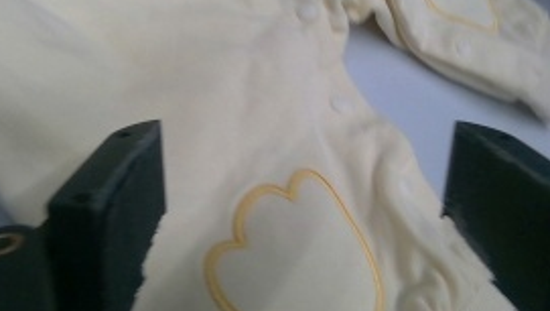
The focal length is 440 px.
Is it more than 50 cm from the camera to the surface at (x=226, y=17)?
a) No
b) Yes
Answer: a) No
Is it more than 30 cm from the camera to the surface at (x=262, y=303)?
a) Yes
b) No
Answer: b) No
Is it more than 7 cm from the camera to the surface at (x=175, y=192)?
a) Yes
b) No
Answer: a) Yes
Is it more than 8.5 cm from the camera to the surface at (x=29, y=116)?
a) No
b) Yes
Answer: b) Yes
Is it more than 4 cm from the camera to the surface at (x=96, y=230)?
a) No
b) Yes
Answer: b) Yes
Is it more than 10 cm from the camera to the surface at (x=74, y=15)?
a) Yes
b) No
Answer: a) Yes
